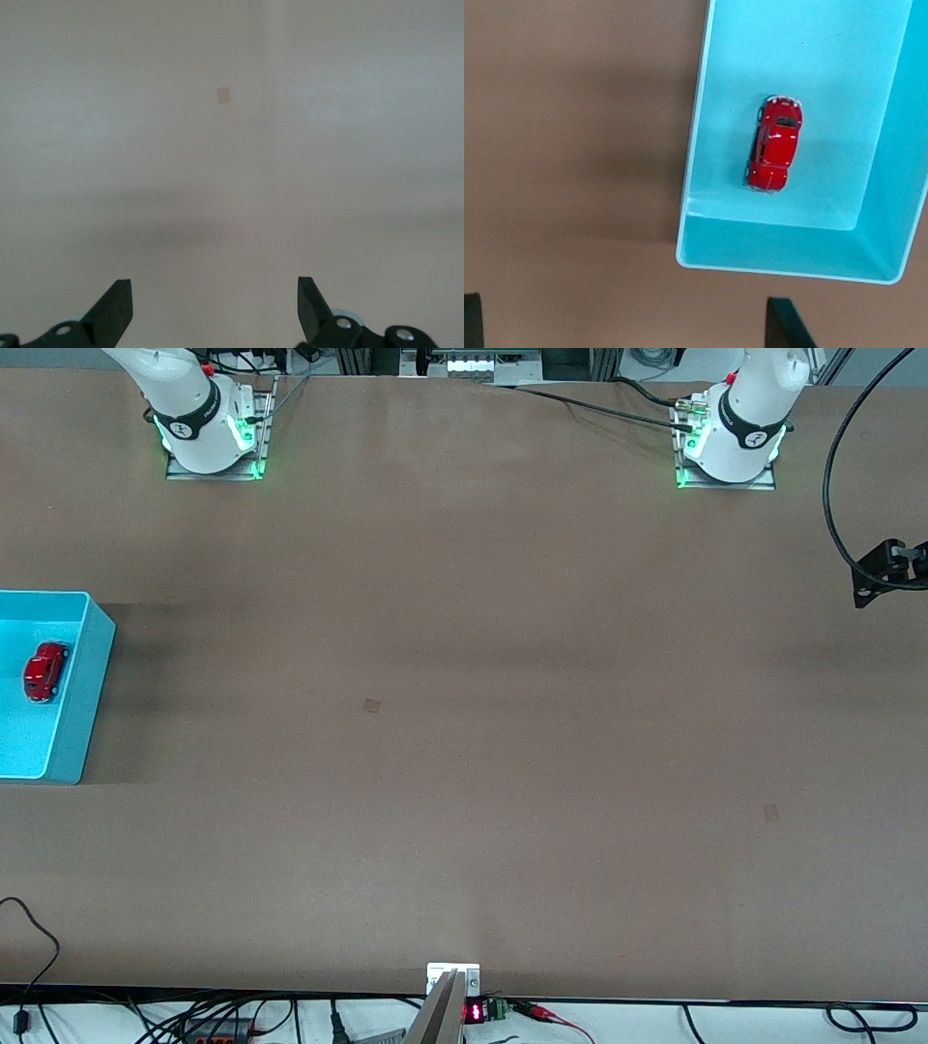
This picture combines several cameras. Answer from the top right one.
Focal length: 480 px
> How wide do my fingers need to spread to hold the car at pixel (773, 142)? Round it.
My estimate is 5 cm.
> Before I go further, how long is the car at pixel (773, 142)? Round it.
I'd guess 11 cm.
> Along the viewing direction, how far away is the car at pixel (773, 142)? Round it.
Depth: 52 cm.
